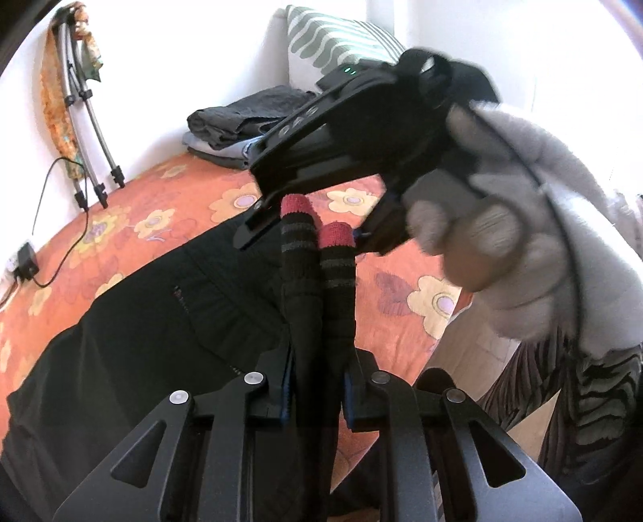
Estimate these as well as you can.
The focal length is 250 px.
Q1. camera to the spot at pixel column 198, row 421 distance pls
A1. 61 millimetres

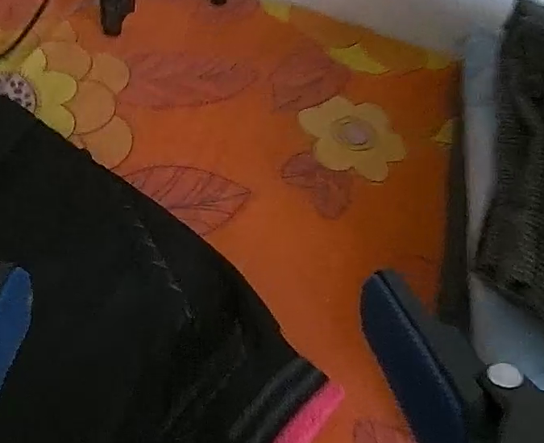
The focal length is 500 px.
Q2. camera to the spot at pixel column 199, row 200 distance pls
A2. 243 millimetres

